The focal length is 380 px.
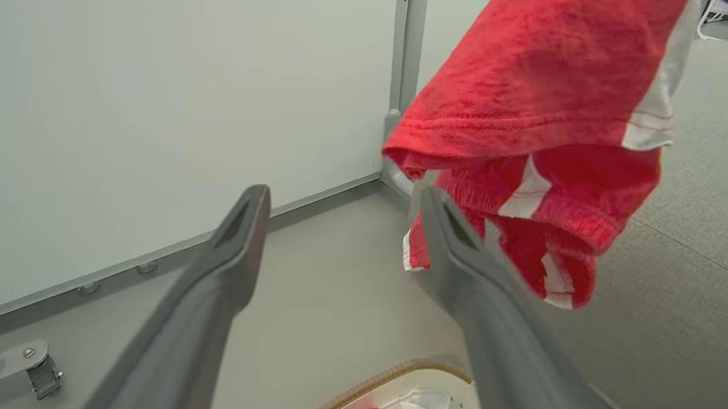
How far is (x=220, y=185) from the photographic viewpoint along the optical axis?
731 mm

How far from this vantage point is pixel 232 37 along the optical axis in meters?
0.61

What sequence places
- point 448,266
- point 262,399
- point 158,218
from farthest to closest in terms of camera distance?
point 158,218
point 262,399
point 448,266

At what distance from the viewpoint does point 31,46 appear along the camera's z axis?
0.46 meters

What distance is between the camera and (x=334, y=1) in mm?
684

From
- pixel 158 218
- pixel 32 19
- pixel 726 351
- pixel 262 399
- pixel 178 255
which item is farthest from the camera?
pixel 178 255

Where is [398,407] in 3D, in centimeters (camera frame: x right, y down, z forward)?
(4.5, 26.0, 48.2)

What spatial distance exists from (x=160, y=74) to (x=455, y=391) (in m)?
0.63

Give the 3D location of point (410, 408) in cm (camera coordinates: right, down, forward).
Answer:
(6.0, 25.9, 47.9)

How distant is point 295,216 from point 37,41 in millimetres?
605

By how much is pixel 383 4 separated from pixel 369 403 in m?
0.70

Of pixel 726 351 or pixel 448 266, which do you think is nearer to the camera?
pixel 448 266

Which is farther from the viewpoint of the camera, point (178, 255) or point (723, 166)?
point (178, 255)

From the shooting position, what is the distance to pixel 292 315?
70.4cm

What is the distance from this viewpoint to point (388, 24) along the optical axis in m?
0.77

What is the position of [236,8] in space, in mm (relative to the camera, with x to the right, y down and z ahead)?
(-204, -318, 593)

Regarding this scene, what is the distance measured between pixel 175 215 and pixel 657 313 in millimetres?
740

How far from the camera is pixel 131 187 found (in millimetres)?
631

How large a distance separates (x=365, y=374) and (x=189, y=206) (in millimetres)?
448

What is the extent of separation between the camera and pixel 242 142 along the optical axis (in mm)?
713

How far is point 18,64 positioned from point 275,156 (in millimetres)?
433

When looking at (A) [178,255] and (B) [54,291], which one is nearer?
(B) [54,291]

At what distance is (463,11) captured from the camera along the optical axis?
0.86 m
